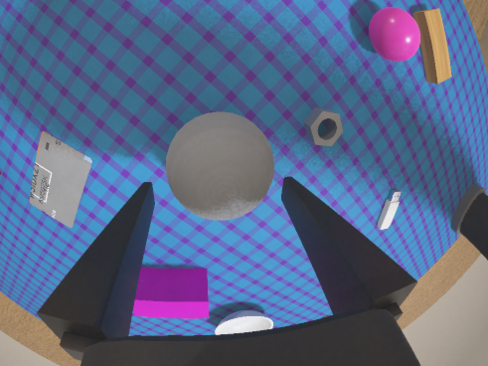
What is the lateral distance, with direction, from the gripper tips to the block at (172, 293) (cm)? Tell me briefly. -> 4.0 cm to the left or so.
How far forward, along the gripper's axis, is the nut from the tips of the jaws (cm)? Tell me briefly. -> Still 3.9 cm.
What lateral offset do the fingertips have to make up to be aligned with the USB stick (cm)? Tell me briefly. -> Looks like 18.7 cm to the right.
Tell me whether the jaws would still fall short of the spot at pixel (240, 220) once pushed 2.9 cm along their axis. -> Yes.
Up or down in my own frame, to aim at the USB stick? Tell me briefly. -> Move down in the image.
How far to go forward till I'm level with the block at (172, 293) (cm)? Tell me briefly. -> Around 1.1 cm to go.
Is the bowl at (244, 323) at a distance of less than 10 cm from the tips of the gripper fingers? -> No.
